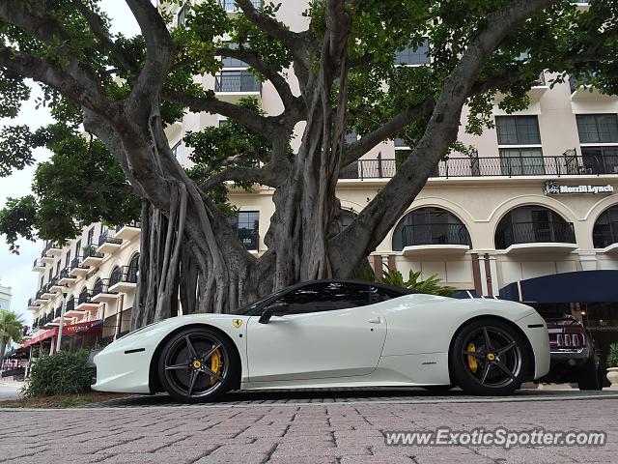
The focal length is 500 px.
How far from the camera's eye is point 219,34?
35.2 feet

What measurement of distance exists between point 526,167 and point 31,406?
21.2 metres

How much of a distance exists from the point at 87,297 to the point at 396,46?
29531 millimetres

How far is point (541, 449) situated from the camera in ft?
6.43

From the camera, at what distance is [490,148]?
72.8 feet

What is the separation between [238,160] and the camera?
1186 cm

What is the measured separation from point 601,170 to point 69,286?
36.0m

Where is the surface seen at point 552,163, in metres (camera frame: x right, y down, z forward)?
(10.62, -2.96, 21.78)

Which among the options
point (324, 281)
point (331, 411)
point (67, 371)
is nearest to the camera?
point (331, 411)

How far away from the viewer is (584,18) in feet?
28.7

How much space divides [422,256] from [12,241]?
1451 centimetres

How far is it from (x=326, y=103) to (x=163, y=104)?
540 centimetres

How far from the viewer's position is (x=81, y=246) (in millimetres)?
37969

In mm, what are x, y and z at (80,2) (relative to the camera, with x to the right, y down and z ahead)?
(-4201, -4219, 9203)

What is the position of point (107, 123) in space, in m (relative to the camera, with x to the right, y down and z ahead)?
(-3.03, -1.63, 7.52)

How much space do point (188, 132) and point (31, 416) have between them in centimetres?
962

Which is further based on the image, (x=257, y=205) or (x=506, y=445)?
(x=257, y=205)

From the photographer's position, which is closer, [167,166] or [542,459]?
[542,459]

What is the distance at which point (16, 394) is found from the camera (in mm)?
11109

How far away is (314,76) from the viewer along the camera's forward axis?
8.58 m

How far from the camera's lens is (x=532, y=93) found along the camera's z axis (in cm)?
2239

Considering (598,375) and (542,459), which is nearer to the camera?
(542,459)

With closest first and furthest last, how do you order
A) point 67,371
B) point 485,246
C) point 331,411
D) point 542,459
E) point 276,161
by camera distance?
1. point 542,459
2. point 331,411
3. point 67,371
4. point 276,161
5. point 485,246
